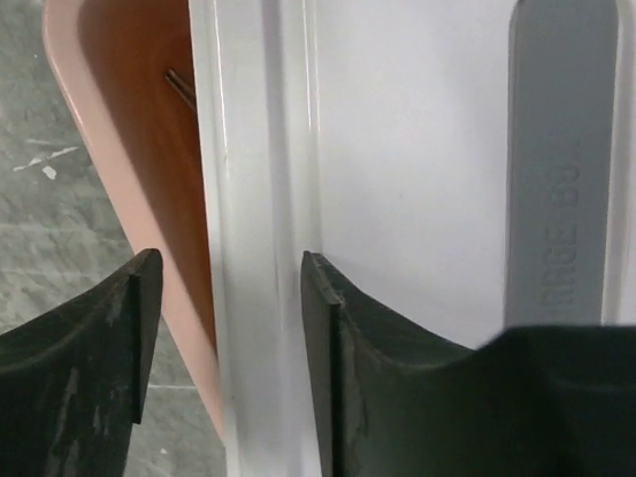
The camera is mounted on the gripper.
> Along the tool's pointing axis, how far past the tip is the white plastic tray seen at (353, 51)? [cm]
4.1cm.
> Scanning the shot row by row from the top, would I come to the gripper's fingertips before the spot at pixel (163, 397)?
Yes.
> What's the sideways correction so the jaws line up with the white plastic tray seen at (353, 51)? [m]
Looks like 0.034m right.
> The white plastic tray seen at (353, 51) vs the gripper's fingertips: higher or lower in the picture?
In the picture, the white plastic tray seen at (353, 51) appears higher than the gripper's fingertips.
